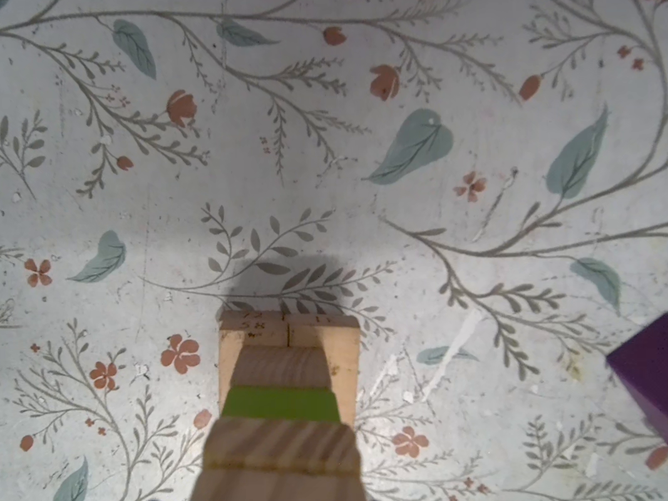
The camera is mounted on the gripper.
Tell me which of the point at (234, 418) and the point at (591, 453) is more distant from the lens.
The point at (591, 453)
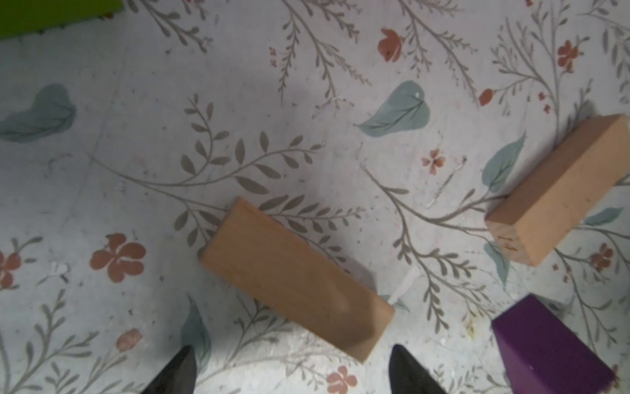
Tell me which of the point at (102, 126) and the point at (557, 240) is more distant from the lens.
The point at (557, 240)
